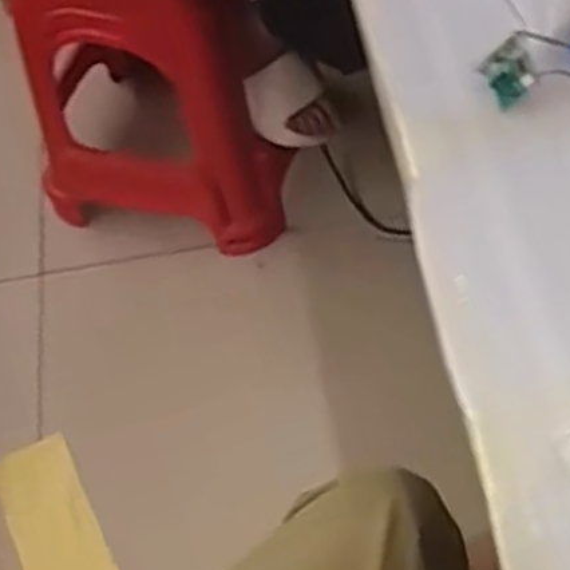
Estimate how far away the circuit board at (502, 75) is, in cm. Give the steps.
Endpoints: (496, 47), (525, 94)
Physical size: about 3.2 cm
Apparent size = sqrt((525 - 496)^2 + (94 - 47)^2) = 55 px
Focal length: about 940 px
Depth = focal length * physical size / apparent size = 940 * 3.2 / 55 = 54.7 cm
